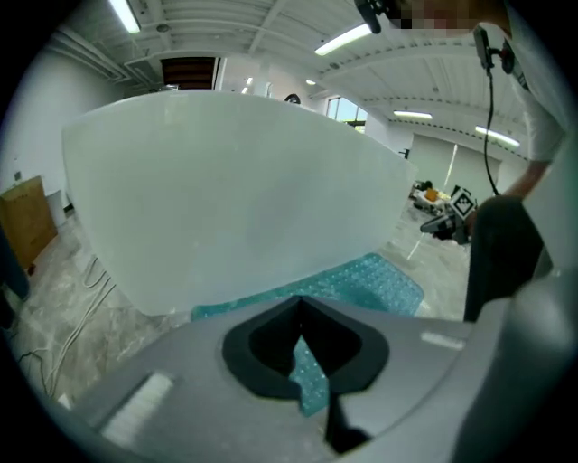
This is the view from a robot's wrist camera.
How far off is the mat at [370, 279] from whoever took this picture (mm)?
664 millimetres

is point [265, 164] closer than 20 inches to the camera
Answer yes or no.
Yes

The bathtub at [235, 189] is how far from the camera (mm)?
294 millimetres

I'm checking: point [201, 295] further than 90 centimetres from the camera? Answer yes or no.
No

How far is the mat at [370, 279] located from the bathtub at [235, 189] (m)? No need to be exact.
0.77 metres

